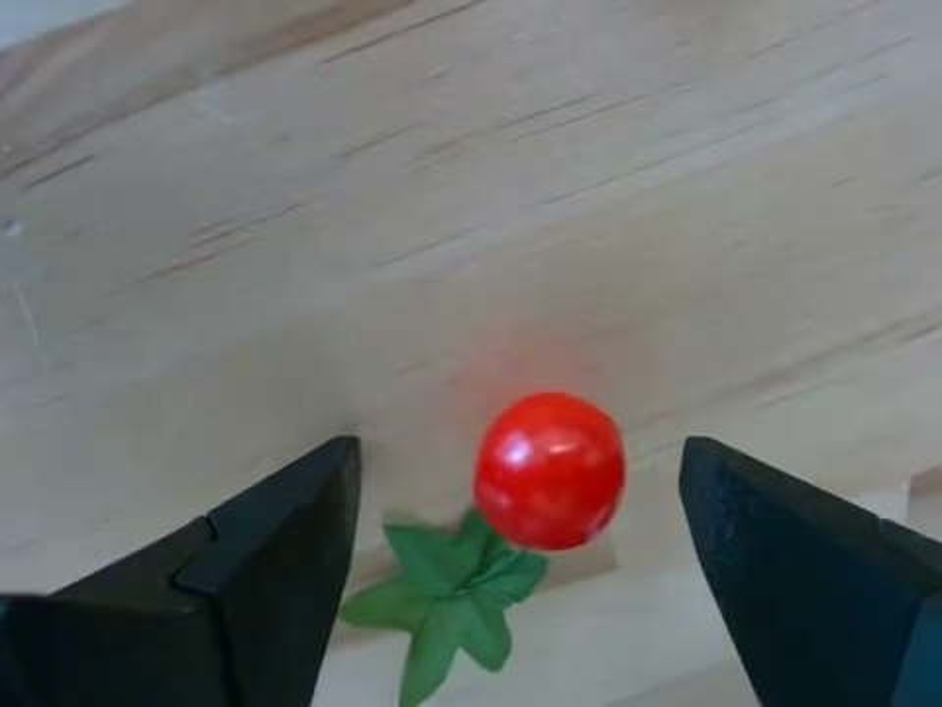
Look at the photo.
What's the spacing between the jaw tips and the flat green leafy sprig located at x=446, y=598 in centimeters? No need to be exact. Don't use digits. Four centimetres.
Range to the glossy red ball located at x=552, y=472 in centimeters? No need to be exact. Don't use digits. Ten centimetres.
